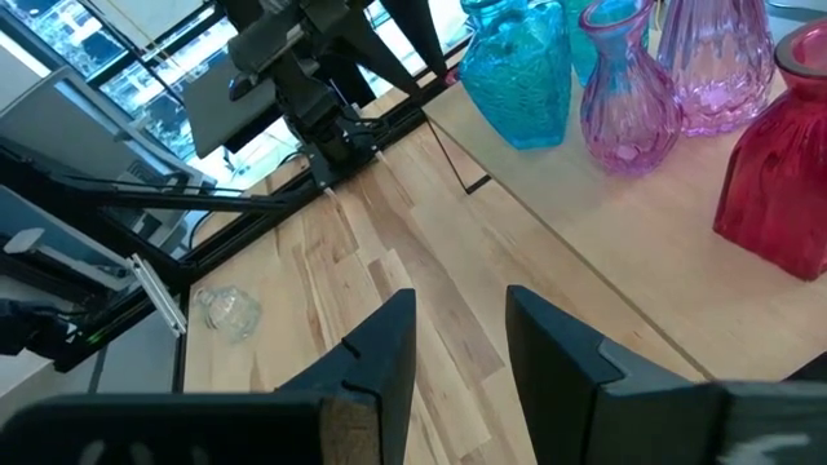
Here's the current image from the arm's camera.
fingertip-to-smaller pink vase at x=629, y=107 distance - 20 centimetres
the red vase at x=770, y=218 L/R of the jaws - Right
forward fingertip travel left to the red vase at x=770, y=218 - 9 centimetres
